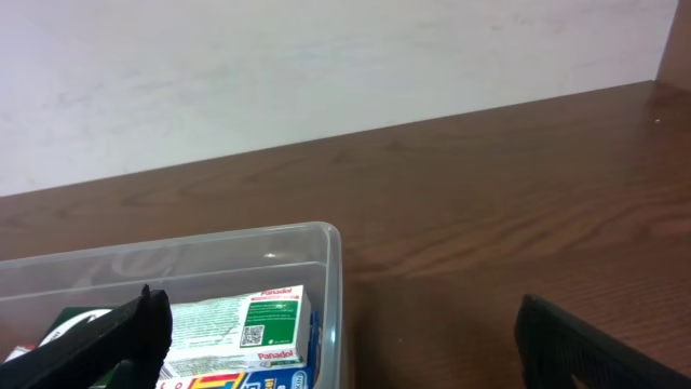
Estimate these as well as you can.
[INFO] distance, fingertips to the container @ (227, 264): 20 cm
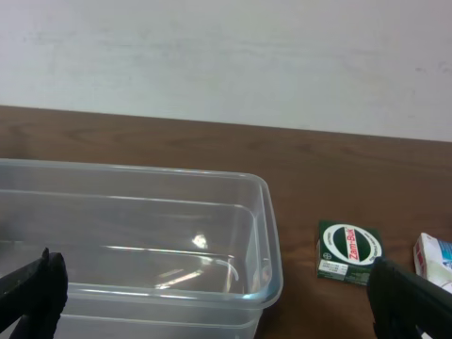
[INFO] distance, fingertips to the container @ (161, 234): 22 cm
